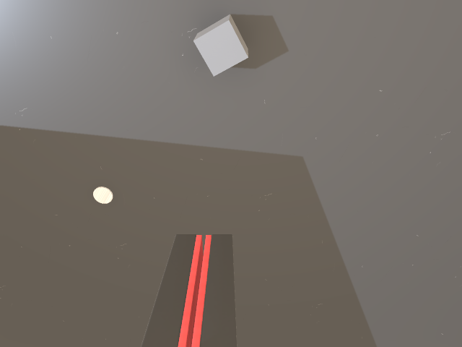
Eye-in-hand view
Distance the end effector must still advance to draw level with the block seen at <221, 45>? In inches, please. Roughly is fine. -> 9in
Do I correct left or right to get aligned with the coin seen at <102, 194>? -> left
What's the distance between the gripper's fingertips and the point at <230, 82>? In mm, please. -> 261mm
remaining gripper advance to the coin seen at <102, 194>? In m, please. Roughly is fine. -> 0.26m
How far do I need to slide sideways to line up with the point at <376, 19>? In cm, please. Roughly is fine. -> right: 12cm
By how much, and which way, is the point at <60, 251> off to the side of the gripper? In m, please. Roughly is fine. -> left: 0.20m
